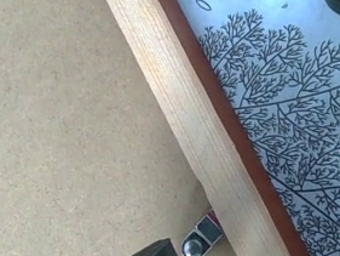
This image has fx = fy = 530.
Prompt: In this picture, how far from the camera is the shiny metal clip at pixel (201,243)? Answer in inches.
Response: 6.1 inches

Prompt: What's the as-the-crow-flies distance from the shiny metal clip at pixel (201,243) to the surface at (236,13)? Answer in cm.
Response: 7.1 centimeters

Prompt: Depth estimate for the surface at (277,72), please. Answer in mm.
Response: 159 millimeters

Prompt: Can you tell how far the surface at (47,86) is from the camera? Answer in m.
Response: 0.183 meters

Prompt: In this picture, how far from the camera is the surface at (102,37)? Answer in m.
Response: 0.176 meters

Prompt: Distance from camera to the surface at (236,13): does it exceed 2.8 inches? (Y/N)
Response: Y

